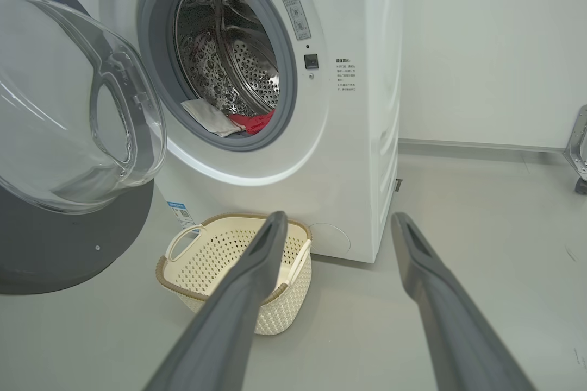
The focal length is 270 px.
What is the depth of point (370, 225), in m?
0.547
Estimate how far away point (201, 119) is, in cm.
58.0
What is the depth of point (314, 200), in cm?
55.2
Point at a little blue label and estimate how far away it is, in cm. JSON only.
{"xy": [179, 212], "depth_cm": 72.6}
